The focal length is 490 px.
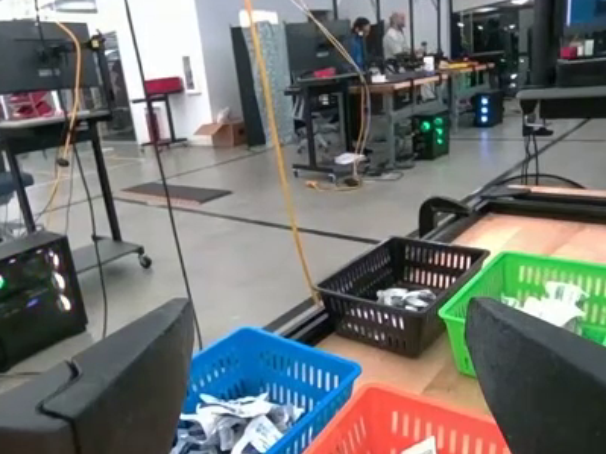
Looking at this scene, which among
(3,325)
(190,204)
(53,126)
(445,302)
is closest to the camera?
(445,302)

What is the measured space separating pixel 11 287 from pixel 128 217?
1.670m

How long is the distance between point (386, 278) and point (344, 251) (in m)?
2.004

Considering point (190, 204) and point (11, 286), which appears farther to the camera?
point (190, 204)

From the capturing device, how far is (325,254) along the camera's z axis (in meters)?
2.535

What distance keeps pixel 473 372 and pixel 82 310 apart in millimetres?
2069

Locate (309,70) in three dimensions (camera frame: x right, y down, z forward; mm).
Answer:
(43, -1265, 3984)

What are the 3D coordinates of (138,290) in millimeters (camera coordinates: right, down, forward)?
(-802, 311, 2363)

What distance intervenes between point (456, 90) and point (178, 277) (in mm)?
3395

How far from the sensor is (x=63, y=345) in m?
1.986

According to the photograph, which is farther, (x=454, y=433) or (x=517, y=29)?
(x=517, y=29)

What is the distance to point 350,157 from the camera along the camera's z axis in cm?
387.5

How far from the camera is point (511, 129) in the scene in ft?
15.762

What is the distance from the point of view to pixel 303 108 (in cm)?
406.3

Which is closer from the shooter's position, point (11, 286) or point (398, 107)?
point (11, 286)

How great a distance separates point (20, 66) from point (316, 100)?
2541 millimetres

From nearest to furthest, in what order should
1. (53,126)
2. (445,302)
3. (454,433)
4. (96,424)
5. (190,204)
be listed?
(96,424)
(454,433)
(445,302)
(53,126)
(190,204)

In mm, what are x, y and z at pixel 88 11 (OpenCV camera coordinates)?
(-2081, -2092, 4656)

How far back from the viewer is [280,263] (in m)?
2.538

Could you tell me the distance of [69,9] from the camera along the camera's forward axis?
14.878ft

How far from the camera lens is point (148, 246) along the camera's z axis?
292.9cm

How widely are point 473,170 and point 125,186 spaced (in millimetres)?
2914

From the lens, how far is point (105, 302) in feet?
7.436
